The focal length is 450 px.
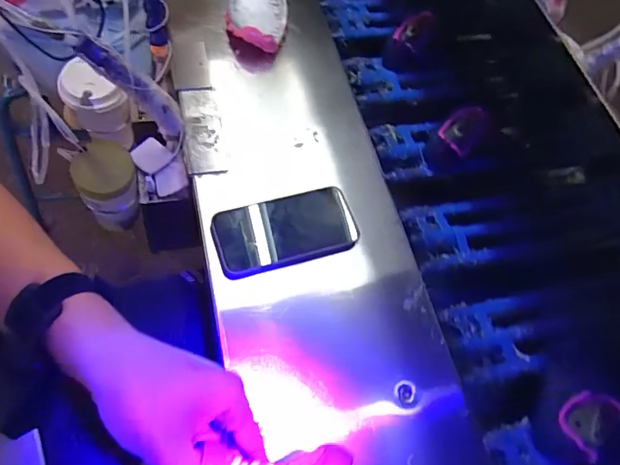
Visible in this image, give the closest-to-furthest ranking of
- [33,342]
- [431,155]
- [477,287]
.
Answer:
[33,342], [477,287], [431,155]

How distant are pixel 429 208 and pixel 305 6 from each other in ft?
1.353

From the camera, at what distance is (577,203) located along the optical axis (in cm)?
67.4

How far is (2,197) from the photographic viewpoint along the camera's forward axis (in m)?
0.339

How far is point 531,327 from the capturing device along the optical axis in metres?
0.583

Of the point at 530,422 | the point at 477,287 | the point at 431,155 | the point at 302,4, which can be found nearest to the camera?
the point at 530,422

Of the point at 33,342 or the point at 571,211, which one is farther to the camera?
the point at 571,211

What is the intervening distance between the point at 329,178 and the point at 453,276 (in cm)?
20.7

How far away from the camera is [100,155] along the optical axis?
56.9 centimetres

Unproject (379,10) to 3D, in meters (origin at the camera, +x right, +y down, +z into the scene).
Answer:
(0.128, -0.409, 0.832)

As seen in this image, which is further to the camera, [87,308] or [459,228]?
[459,228]

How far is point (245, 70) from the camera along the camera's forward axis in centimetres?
66.3

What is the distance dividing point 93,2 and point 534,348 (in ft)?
2.788

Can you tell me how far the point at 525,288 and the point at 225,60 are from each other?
0.524 metres

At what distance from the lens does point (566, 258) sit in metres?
0.651

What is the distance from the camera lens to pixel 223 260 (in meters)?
0.487

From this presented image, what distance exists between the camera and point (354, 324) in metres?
0.642

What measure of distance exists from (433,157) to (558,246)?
0.706 feet

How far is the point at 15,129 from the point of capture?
3.055ft

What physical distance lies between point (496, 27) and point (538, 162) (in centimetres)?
29.4

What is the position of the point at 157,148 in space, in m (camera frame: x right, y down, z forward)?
(-0.207, -0.114, 0.594)

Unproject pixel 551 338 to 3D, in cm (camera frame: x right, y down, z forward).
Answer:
(30.5, 13.4, 58.5)

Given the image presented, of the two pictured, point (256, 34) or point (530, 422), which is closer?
point (530, 422)
